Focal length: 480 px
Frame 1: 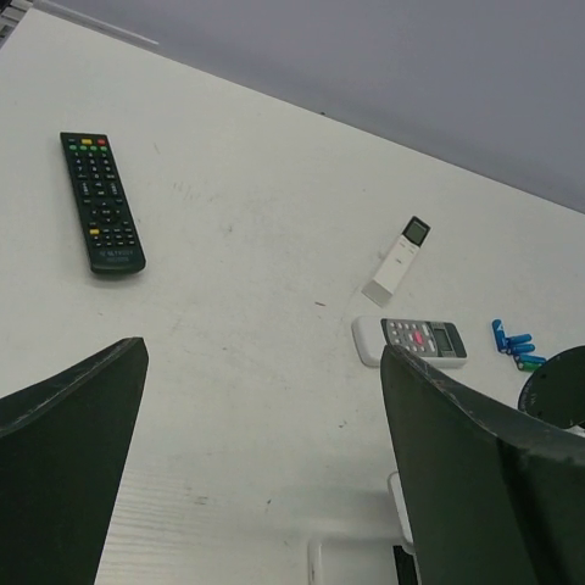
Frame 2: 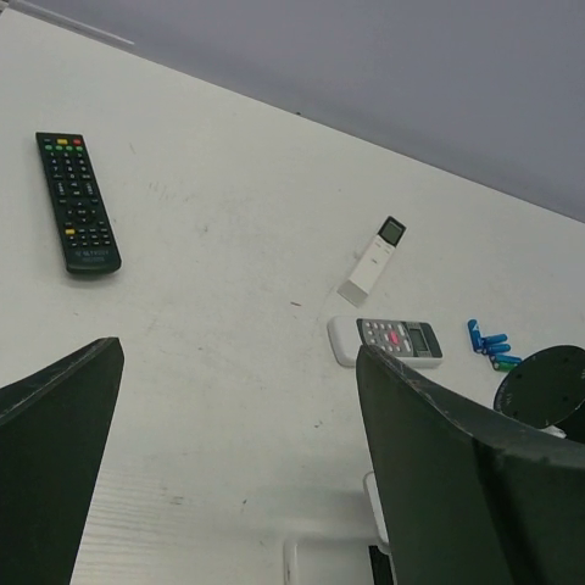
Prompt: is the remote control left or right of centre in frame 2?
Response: Left.

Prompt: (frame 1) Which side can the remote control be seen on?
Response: Left.

